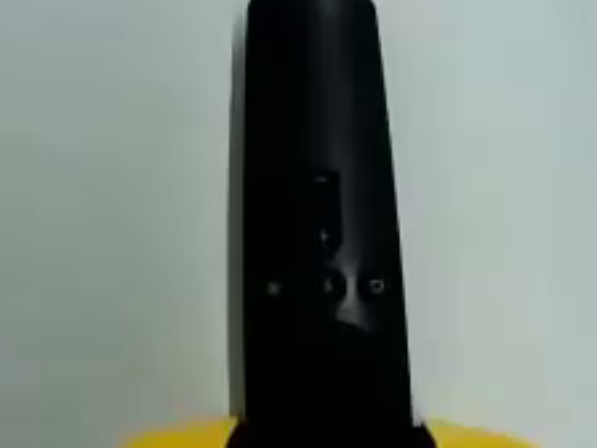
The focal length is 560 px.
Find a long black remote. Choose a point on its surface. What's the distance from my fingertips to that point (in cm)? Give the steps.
Where the fingertips would meet: at (378, 399), depth ≈ 12.8 cm
Long black remote: at (326, 409), depth ≈ 11.1 cm
Ahead = object depth - fingertip depth = 11.1 - 12.8 = -1.7 cm
Right of the fingertips ≈ -1.2 cm
Down from the fingertips ≈ -0.5 cm
Distance = √(ahead² + right² + down²) = √((-1.7)² + (-1.2)² + (-0.5)²) = 2.1 cm
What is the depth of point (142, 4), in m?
0.17
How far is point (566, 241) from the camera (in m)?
0.14
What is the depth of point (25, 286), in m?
0.13
